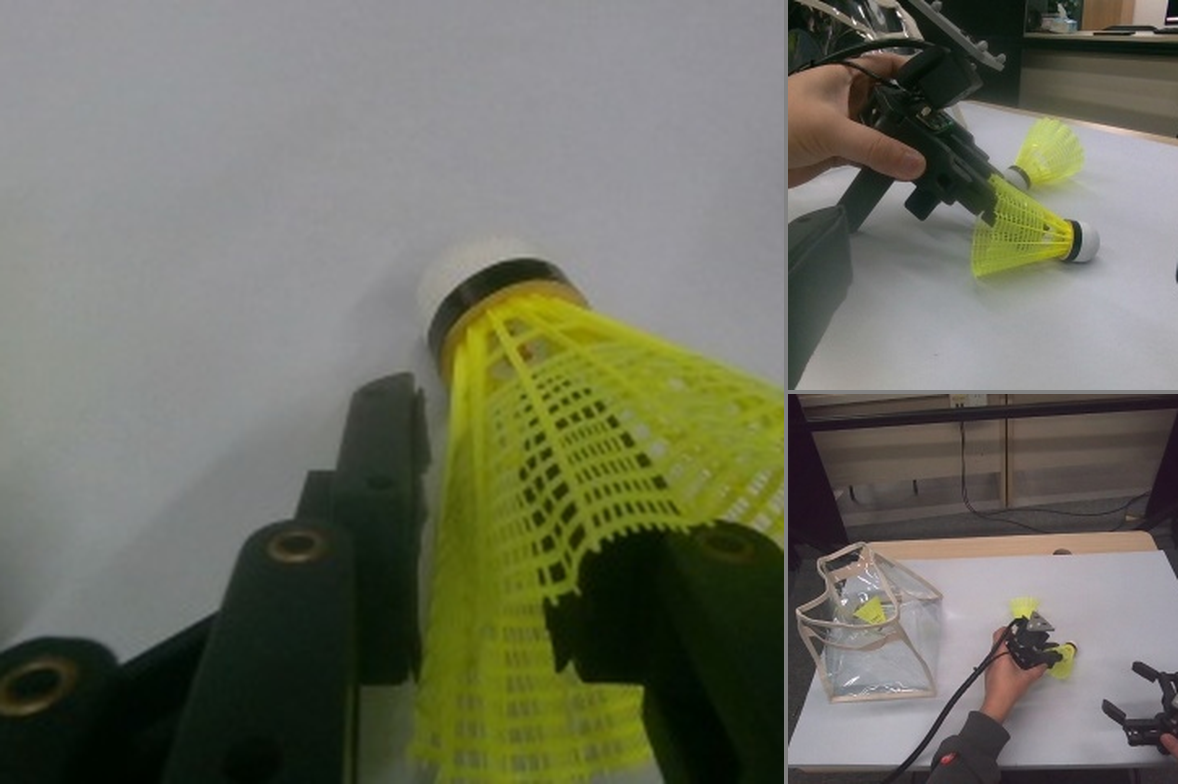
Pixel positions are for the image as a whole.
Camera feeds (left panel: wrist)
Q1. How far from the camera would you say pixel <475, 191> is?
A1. 0.161 m

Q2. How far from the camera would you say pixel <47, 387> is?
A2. 0.120 m

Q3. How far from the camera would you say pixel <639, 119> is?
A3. 0.185 m

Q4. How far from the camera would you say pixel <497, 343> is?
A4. 0.091 m

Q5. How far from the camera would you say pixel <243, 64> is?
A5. 0.174 m

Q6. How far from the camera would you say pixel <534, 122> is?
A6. 0.177 m

